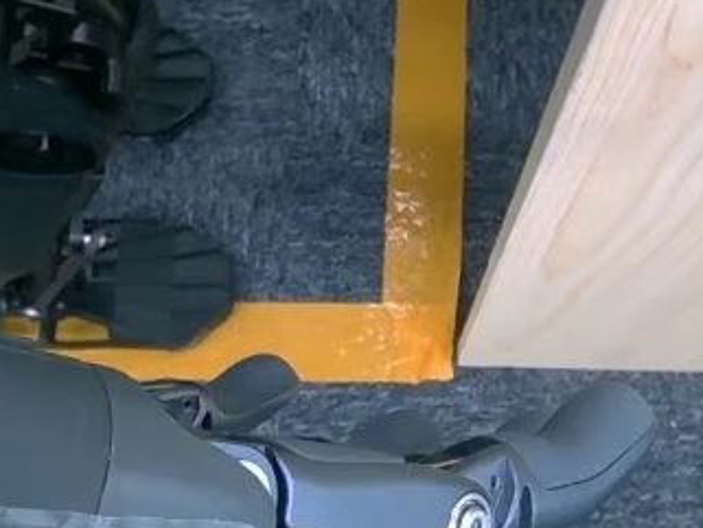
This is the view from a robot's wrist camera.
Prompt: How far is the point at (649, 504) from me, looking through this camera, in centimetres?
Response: 71.7 cm.

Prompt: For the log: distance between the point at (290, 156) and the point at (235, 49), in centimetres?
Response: 10.6 cm.

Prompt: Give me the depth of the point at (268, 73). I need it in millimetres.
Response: 805 mm.

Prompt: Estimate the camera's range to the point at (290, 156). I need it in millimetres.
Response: 788 mm.

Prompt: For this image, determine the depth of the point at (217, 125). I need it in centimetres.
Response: 79.5 cm.

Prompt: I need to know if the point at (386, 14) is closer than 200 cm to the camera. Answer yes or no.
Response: Yes.

